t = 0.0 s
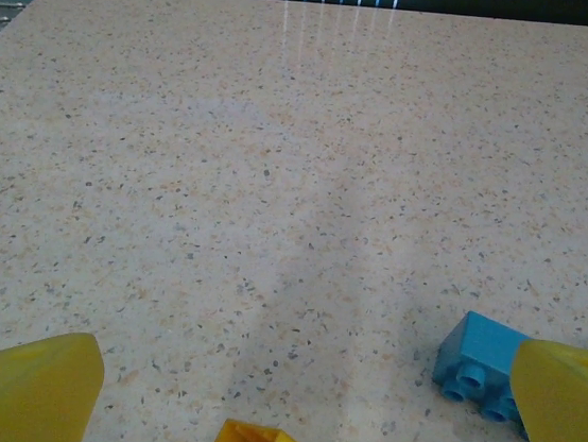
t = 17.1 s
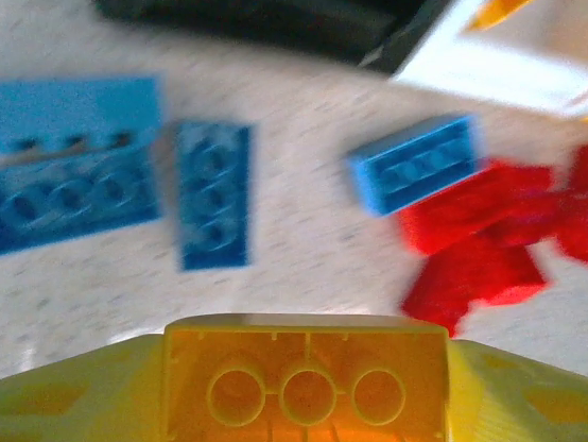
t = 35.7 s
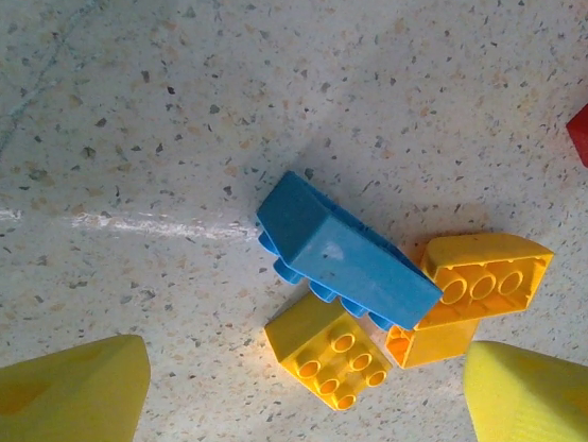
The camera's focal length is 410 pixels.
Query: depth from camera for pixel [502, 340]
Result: about 24.2cm
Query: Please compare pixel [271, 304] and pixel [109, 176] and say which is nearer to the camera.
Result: pixel [109, 176]
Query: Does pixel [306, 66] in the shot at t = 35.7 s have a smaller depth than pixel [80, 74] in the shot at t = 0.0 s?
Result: yes
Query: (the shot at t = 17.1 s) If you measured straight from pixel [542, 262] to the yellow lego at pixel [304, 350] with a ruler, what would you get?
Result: about 26.0cm
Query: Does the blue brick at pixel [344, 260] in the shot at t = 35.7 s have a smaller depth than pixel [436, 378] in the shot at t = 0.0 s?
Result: yes
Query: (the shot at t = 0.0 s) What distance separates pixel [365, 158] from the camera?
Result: about 25.8cm
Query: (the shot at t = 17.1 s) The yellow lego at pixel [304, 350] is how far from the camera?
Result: about 8.4cm
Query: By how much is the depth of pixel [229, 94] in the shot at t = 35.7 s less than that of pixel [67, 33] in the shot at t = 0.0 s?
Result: 21.3cm
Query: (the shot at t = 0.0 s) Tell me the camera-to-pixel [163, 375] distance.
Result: about 16.7cm
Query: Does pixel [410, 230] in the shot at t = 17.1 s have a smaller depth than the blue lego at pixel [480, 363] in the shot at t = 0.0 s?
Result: no
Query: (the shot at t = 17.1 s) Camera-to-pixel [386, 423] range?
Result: about 8.4cm
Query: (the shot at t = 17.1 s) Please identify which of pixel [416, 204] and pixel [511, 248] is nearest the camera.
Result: pixel [416, 204]
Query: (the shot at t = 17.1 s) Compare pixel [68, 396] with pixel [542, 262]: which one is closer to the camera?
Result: pixel [68, 396]
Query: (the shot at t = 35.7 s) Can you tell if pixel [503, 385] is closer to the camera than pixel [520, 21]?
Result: yes
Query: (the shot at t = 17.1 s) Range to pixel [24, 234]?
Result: about 15.7cm
